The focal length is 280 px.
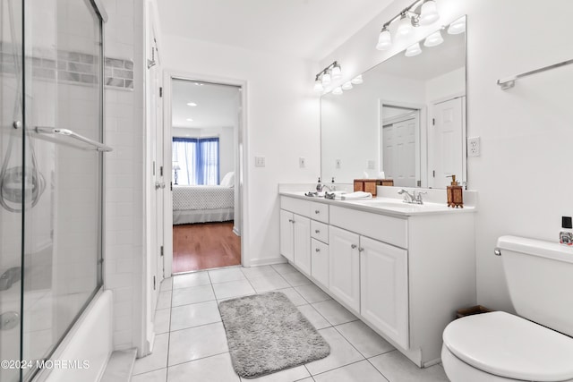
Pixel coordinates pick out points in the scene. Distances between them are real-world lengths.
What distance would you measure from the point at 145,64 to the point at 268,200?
5.96 ft

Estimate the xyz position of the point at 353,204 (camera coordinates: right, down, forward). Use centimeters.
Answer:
(41, 8, 171)

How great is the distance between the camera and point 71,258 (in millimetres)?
1136

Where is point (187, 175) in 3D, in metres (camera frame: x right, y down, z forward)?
(-2.97, -0.46, 8.27)

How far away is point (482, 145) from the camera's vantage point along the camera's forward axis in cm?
151

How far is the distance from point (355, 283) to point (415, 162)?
0.98 meters

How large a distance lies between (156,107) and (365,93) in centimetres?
180

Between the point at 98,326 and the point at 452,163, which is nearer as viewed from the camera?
the point at 98,326

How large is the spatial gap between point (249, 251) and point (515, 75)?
254cm

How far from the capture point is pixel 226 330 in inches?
66.9

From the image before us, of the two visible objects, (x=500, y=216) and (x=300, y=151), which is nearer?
(x=500, y=216)

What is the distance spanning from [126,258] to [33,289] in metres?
0.58

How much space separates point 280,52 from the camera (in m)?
3.04

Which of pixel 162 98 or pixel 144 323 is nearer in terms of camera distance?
pixel 144 323

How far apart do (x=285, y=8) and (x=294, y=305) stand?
2.36 m

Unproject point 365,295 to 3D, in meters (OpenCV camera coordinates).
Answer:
(0.46, 0.61, 1.60)

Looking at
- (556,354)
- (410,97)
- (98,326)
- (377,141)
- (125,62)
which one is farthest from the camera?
(377,141)

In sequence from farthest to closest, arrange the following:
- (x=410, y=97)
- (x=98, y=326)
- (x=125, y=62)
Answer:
(x=410, y=97) → (x=125, y=62) → (x=98, y=326)

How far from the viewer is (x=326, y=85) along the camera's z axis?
297 cm

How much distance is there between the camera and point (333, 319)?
6.00ft

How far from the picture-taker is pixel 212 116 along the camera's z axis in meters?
6.70

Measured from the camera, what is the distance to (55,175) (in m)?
1.06

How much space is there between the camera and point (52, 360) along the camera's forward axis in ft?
2.89
